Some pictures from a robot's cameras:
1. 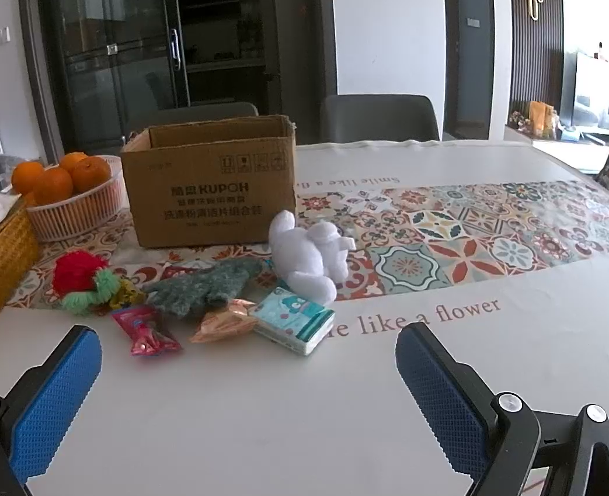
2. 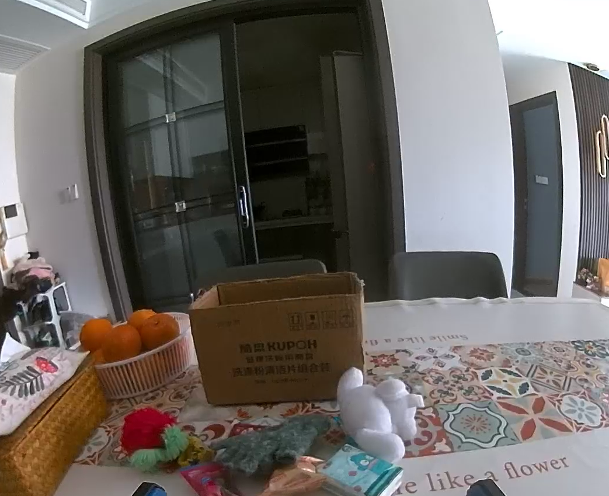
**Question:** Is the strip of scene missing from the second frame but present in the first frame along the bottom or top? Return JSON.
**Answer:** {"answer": "bottom"}

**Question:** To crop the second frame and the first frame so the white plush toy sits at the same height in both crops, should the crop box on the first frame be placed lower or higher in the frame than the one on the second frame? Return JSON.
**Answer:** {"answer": "higher"}

